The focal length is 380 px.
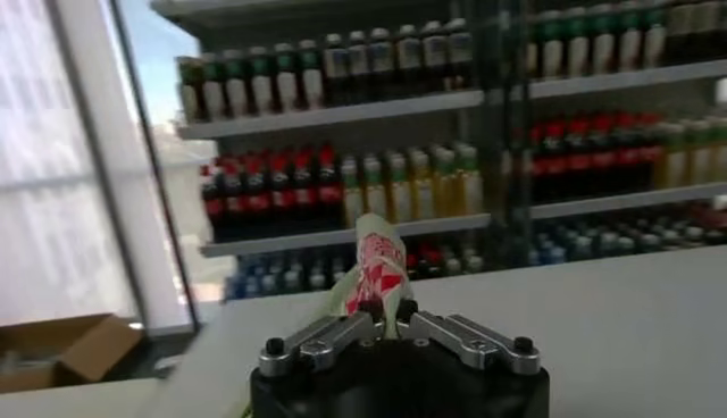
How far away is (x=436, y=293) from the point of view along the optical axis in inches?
22.43

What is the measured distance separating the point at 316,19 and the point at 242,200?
67.4 centimetres

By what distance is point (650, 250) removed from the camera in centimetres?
117.0

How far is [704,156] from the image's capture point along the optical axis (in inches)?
43.91

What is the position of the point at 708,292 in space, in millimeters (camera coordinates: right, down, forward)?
(462, 104, 498)

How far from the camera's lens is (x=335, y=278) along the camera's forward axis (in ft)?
3.933

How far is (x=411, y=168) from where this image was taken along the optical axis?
1.161 m

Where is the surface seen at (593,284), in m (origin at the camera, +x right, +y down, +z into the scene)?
(0.337, 0.102, 0.545)

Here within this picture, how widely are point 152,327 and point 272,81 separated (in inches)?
63.55

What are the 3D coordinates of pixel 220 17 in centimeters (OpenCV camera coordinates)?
(-44.8, -61.9, 116.8)

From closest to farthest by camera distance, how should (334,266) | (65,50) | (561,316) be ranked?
(561,316) < (334,266) < (65,50)

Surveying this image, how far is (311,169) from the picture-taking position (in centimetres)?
112.9

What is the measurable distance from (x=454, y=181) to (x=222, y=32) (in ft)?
3.158

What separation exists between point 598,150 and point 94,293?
2.370m

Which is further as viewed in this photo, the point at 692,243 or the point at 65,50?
the point at 65,50

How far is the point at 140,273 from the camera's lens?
6.299 feet

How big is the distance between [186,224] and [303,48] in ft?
3.701

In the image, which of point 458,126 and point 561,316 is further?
point 458,126

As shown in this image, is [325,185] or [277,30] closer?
[325,185]

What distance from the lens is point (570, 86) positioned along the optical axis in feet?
3.480

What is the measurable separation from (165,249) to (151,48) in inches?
37.01

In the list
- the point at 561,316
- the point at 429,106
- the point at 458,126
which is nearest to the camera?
the point at 561,316

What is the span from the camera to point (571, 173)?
1134 millimetres
